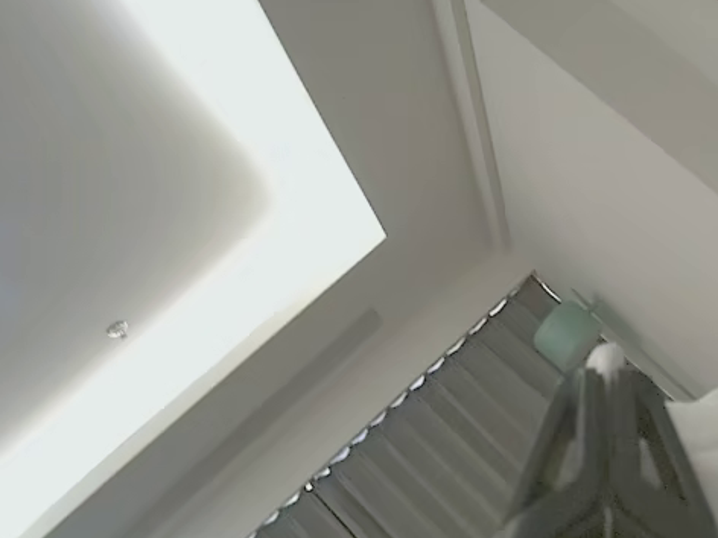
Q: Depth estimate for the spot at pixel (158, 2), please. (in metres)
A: The camera is 2.104 m from the spot at pixel (158, 2).
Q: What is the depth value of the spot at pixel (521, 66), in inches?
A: 91.7 in.
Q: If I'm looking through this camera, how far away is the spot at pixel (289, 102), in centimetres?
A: It's 255.1 cm away.
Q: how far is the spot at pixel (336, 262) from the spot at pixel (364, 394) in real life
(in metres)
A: Around 0.891 m.
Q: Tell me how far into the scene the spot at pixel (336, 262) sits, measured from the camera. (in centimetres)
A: About 319.7 cm.
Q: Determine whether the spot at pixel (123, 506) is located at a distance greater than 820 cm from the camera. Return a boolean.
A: False
